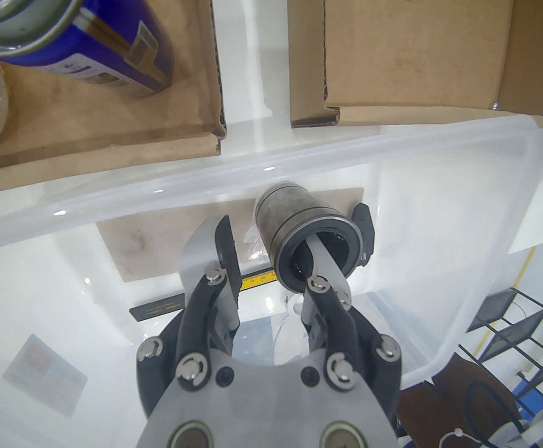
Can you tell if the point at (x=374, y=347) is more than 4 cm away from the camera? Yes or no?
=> yes
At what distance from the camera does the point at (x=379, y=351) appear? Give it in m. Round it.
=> Estimated at 0.07 m.
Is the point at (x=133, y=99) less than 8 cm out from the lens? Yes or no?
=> no
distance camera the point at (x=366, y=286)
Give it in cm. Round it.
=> Maybe 23 cm.
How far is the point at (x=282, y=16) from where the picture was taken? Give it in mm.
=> Roughly 115 mm from the viewpoint.
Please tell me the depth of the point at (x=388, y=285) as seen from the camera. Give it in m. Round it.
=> 0.24 m or so.
